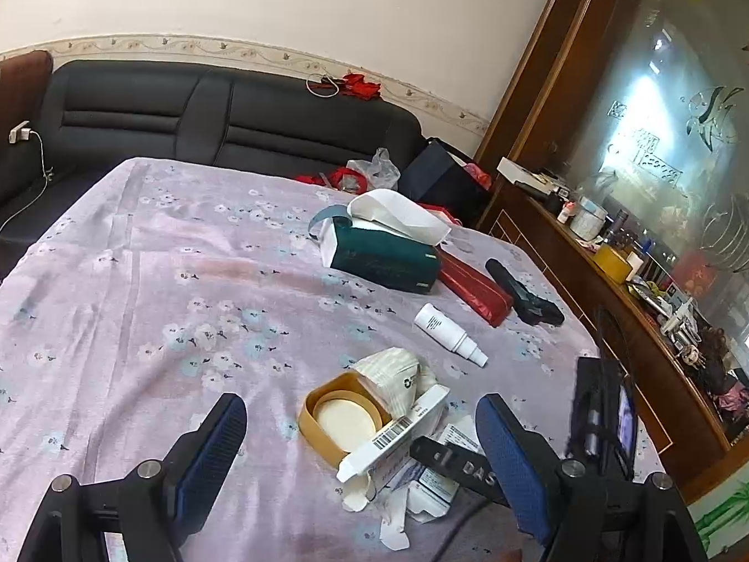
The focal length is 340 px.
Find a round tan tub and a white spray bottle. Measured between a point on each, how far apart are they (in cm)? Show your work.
Round tan tub: pixel (345, 422), depth ≈ 27.1 cm
White spray bottle: pixel (448, 333), depth ≈ 38.5 cm
Gap in the image plane ≈ 13.0 cm
Depth gap = 38.5 − 27.1 = 11.4 cm
Distance = √(gap in the image plane² + depth gap²) = √(13.0² + 11.4²) = 17.3 cm
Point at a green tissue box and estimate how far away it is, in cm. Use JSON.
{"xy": [387, 255], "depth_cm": 41.6}
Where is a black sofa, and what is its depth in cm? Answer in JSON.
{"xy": [142, 114], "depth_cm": 101.9}
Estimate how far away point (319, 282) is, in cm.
38.1
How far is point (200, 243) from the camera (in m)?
0.379
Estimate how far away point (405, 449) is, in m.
0.230
